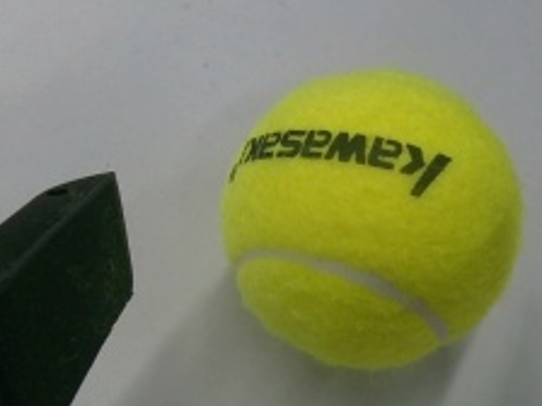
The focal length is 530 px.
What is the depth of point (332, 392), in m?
0.14
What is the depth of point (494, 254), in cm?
9.9
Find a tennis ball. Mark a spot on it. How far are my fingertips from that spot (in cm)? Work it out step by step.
Where the fingertips would meet: pixel (346, 221), depth ≈ 10.8 cm
Tennis ball: pixel (371, 196), depth ≈ 9.0 cm
Ahead = object depth − fingertip depth = 9.0 − 10.8 = -1.8 cm
Right of the fingertips ≈ 0.3 cm
Down from the fingertips ≈ -0.3 cm
Straight-line distance = √(ahead² + right² + down²) = √((-1.8)² + 0.3² + (-0.3)²) = 1.8 cm
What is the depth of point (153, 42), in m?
0.18
